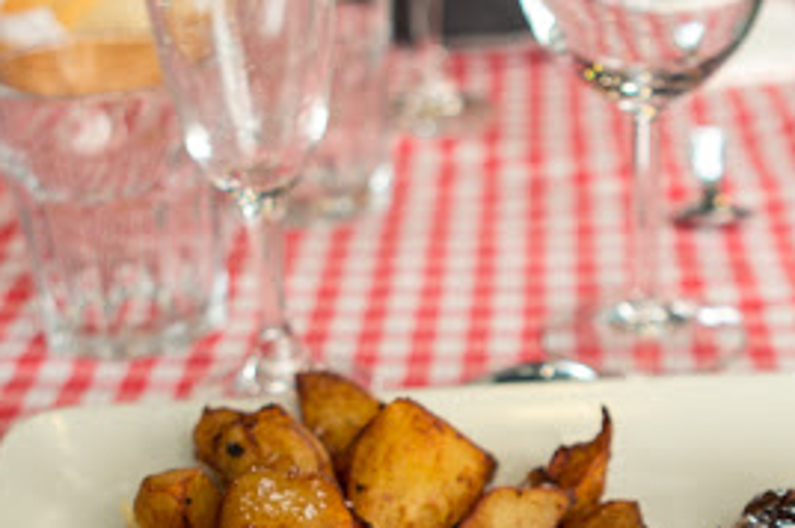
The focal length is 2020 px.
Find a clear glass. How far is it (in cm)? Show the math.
Location: (105, 200)
Endpoints: (51, 45), (161, 351)
Span in the image = √((161 − 51)² + (351 − 45)²) = 325 px
True span ≈ 11.1 cm
Distance = focal length × true span ÷ span in the image = 2020 × 11.1 ÷ 325 = 69.0 cm
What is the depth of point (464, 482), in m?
0.56
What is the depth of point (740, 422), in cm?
60.7
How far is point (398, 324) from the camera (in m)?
0.73
